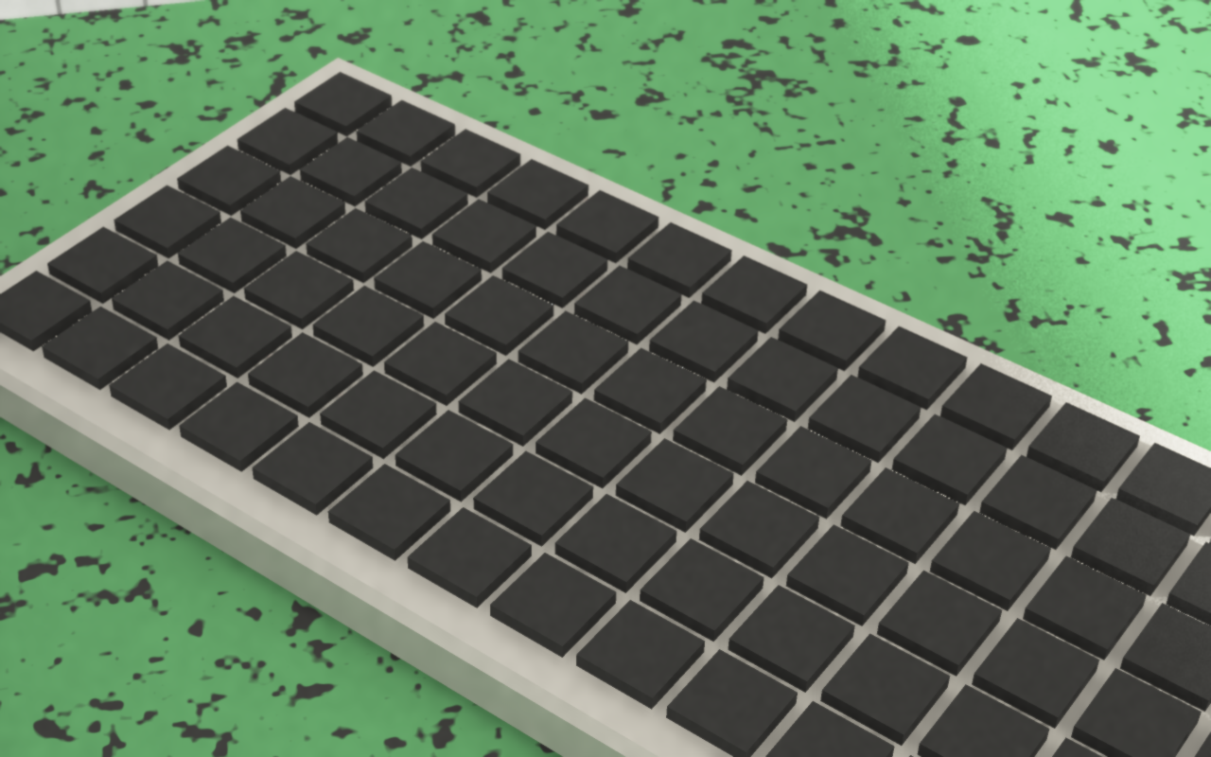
(1) Of the two, pixel x=1117, y=111 and pixel x=245, y=368, which one is farther back? Use a full sentence.
Solution: Ranking pixel x=1117, y=111 and pixel x=245, y=368 by depth, the farther comes out as pixel x=1117, y=111.
(2) What's the depth of the keyboard seen at x=613, y=453 in this frame? Use a full sentence.
Solution: From where the picture was taken, the keyboard seen at x=613, y=453 is about 39.7 cm away.
(3) Straight-line distance, the keyboard seen at x=613, y=453 to pixel x=245, y=368? Use a full sentence.
Solution: From the keyboard seen at x=613, y=453 to pixel x=245, y=368 it is 7.7 cm.
(4) Can you tell how far pixel x=808, y=746 is from the camera? Use a full sentence.
Solution: In this image, the depth of pixel x=808, y=746 is roughly 34.6 cm.
(5) What's the length of the vector from pixel x=381, y=496 to pixel x=974, y=501? Use a full sentence.
Solution: The segment joining pixel x=381, y=496 and pixel x=974, y=501 has a length of 11.2 cm.
(6) Checking: how far is pixel x=974, y=501 from my camera right now? Use a full sentence.
Solution: Looking through the camera, pixel x=974, y=501 is about 39.4 cm away.
(7) Less than 20 cm between the lens and pixel x=381, y=496?
Solution: No.
